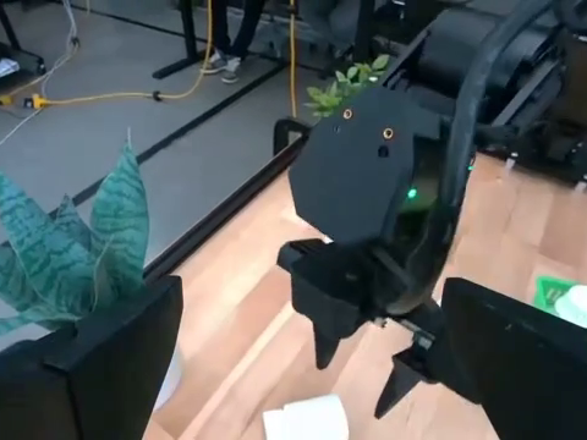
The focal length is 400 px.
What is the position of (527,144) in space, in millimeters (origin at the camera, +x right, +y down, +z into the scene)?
(399, -129, 705)

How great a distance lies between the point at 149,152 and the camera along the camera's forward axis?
2148 mm

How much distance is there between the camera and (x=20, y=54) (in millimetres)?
2664

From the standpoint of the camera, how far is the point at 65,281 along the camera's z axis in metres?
0.288

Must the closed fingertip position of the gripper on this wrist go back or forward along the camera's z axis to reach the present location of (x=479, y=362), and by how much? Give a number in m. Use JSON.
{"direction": "back", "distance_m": 0.021}

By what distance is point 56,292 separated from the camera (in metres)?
0.283

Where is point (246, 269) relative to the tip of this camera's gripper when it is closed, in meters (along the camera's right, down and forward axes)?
(-0.064, 0.044, 0.401)

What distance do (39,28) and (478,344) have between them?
4446 mm

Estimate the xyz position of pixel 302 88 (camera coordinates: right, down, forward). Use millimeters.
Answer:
(58, -922, 2797)

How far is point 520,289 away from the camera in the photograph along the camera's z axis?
519 millimetres

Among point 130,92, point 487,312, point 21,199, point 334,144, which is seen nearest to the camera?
point 487,312

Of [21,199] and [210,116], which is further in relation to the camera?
[210,116]

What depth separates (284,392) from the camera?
394 millimetres

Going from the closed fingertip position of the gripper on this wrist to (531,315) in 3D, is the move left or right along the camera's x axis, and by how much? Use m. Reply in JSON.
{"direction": "right", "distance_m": 0.044}

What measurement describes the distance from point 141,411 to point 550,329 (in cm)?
8.2

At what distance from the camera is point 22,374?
0.053 meters

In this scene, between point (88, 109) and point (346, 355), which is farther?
point (88, 109)

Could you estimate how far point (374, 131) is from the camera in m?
0.174

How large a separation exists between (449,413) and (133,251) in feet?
1.108

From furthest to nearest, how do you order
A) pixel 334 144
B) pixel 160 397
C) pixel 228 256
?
pixel 228 256 → pixel 160 397 → pixel 334 144

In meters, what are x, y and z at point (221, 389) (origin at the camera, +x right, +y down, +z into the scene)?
(-0.072, 0.170, 0.391)

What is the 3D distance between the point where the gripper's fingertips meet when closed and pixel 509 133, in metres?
0.170

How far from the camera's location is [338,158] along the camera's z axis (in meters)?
0.182

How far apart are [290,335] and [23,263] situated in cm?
27.8

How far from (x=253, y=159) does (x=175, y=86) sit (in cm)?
104.7

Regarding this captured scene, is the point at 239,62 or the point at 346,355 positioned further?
the point at 239,62

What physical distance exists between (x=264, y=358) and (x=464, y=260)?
0.994ft
